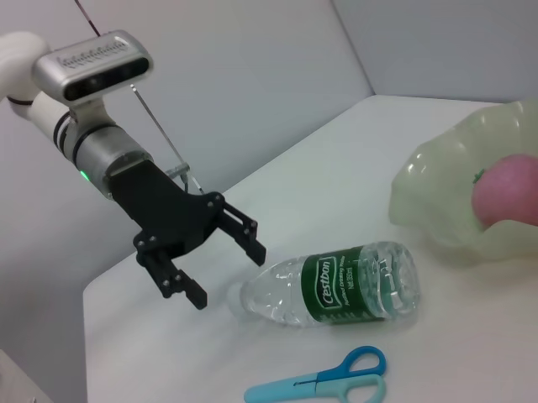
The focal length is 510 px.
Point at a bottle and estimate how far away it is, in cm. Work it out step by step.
Position in the image: (366, 283)
Edge pixels: (322, 253), (330, 322)
Apparent size = √((330 − 322)² + (322 − 253)²) = 69 px
Physical size ≈ 5.8 cm
Depth = focal length × physical size / apparent size = 510 × 5.8 / 69 = 42.9 cm
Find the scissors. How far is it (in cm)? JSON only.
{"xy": [333, 382], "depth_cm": 38.5}
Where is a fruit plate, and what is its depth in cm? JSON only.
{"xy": [432, 186], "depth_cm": 50.1}
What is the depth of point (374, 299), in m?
0.395
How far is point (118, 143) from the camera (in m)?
0.463
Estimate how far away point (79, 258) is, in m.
0.821
